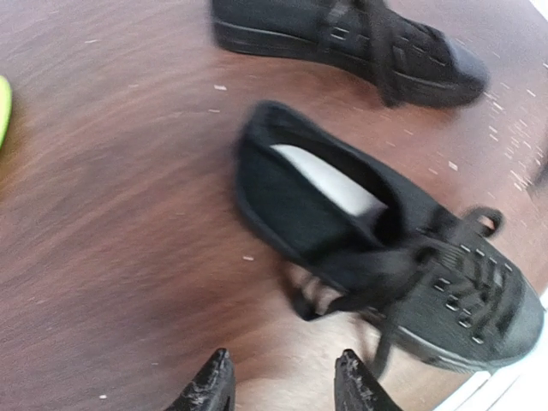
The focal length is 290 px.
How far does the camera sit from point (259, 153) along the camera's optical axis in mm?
124

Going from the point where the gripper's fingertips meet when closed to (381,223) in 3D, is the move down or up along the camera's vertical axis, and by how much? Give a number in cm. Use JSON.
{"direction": "up", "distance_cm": 4.9}

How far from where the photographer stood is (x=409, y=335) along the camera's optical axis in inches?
5.69

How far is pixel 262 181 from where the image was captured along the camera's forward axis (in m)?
0.134

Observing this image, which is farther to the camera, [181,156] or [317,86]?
[317,86]

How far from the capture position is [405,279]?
0.126 metres

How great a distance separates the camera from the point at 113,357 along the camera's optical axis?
0.490 ft

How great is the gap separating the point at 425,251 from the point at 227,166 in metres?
0.130

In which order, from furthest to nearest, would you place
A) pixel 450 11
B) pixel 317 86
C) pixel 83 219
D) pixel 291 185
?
pixel 450 11, pixel 317 86, pixel 83 219, pixel 291 185

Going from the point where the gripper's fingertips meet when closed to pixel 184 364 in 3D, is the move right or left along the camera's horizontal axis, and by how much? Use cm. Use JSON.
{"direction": "left", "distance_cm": 6.1}

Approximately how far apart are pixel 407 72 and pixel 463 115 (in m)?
0.087

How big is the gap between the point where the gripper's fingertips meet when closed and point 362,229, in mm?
71

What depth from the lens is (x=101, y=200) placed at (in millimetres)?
171

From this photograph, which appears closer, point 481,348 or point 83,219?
point 481,348

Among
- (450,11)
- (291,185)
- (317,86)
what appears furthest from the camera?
(450,11)

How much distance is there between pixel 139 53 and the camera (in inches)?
7.89

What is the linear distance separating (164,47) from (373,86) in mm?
180

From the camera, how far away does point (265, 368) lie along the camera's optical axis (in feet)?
0.524

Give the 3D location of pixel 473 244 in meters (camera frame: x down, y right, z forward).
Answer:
(0.018, 0.114, 0.144)

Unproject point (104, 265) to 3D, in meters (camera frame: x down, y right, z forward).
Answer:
(0.034, -0.115, 0.162)

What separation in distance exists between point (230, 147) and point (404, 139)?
132mm

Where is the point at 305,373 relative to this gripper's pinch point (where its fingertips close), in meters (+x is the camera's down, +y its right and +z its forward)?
(0.047, 0.014, 0.068)

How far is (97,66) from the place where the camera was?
194 millimetres

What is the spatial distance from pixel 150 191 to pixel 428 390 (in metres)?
0.242

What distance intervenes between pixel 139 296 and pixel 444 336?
188 millimetres

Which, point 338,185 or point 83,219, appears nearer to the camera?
point 338,185

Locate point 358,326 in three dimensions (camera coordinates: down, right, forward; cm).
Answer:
(7.2, 5.0, 17.2)
